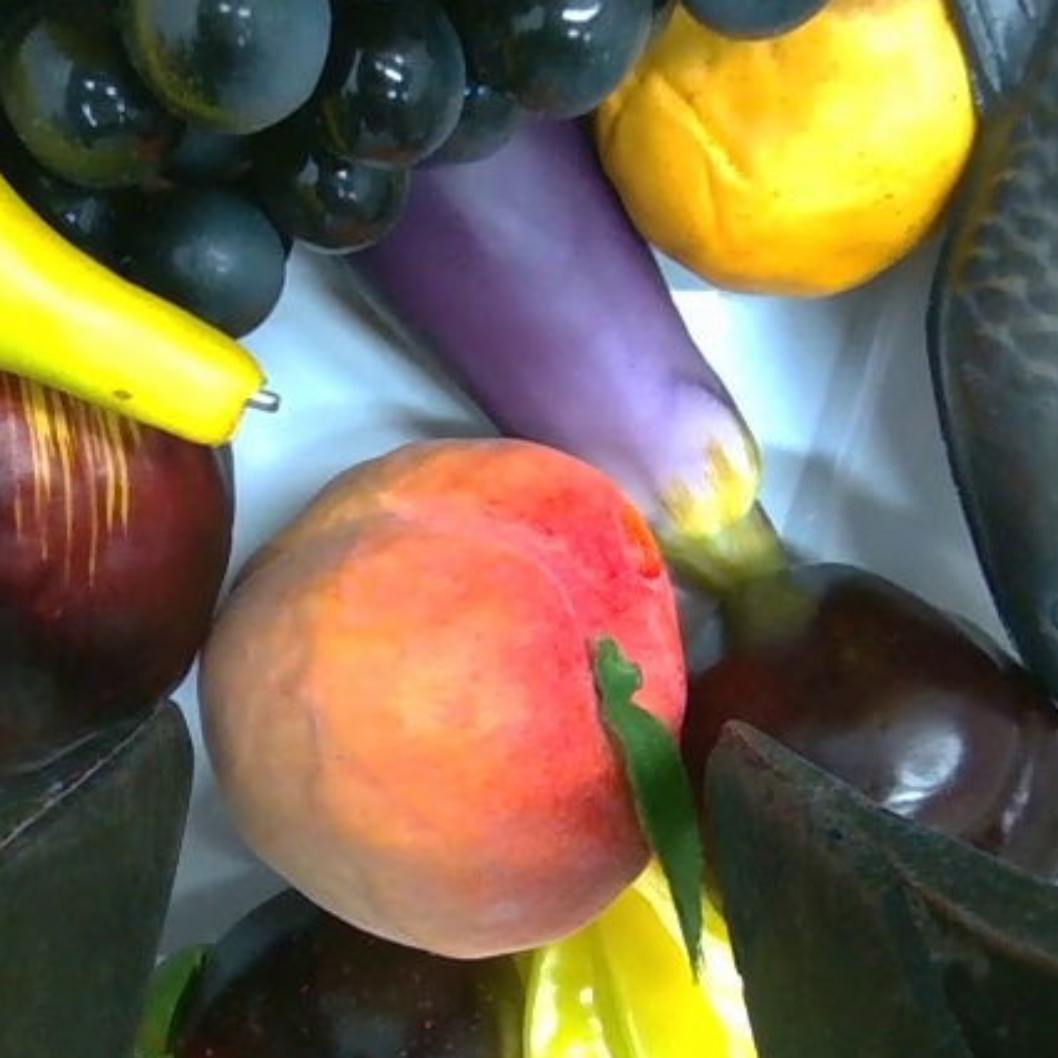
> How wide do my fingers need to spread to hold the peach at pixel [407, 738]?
5.3 cm
